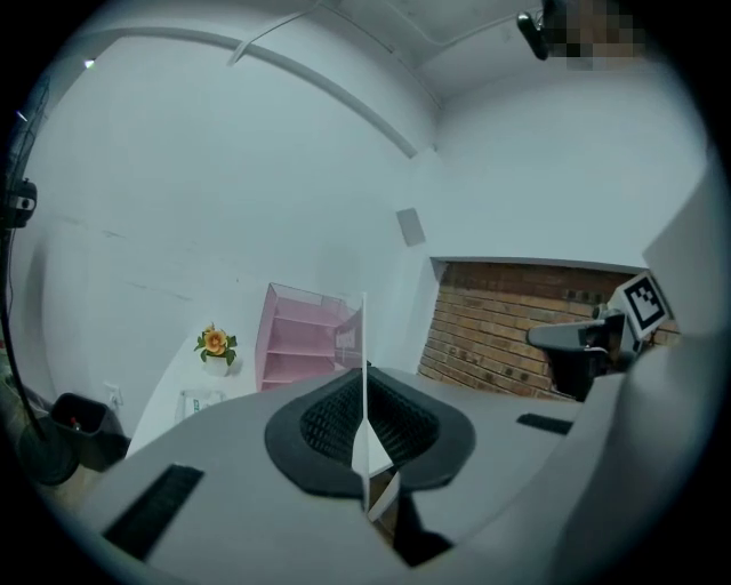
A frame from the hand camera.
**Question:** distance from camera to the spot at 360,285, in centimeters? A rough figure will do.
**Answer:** 89cm

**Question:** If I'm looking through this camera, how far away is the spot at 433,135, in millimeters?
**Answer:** 1042mm

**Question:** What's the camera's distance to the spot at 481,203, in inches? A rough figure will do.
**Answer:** 30in

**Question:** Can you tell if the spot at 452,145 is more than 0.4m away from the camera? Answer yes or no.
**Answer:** Yes

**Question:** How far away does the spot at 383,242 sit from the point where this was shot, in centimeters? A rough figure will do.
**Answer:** 94cm

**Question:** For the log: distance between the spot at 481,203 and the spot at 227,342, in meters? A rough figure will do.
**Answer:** 1.21m

